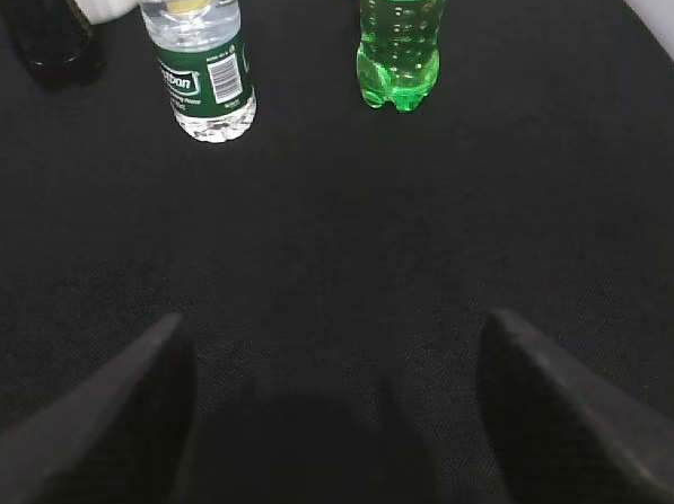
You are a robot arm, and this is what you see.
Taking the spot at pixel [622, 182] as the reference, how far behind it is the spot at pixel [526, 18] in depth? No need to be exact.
101 millimeters
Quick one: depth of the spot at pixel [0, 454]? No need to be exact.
72 millimeters
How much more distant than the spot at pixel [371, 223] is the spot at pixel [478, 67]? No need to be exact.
82 millimeters
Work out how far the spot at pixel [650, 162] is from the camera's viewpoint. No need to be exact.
352 millimeters
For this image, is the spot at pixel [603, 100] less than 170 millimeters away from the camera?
no
